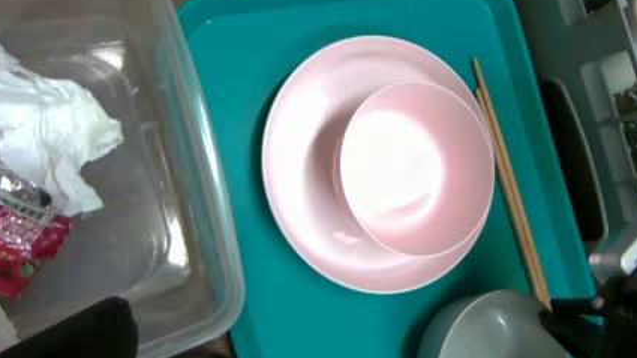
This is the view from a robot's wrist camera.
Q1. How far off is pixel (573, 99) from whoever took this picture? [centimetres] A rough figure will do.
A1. 39 centimetres.

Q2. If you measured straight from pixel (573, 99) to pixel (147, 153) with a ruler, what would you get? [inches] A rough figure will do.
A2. 13 inches.

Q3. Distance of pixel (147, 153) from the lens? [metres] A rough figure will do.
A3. 0.32 metres.

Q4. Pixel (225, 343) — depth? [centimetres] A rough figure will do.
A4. 32 centimetres.

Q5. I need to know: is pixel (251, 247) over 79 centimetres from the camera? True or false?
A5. False.

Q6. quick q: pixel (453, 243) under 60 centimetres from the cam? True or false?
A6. True.

